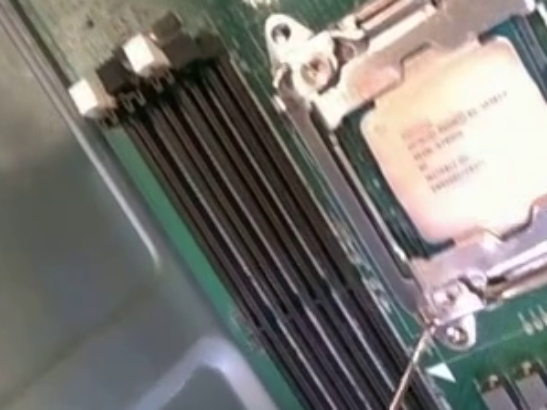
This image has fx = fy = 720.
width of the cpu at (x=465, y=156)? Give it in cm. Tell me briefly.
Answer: Measured across, the cpu at (x=465, y=156) comes to 4.2 centimetres.
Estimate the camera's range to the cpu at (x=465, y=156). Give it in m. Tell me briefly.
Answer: Measured from the camera, the cpu at (x=465, y=156) is 0.177 metres away.
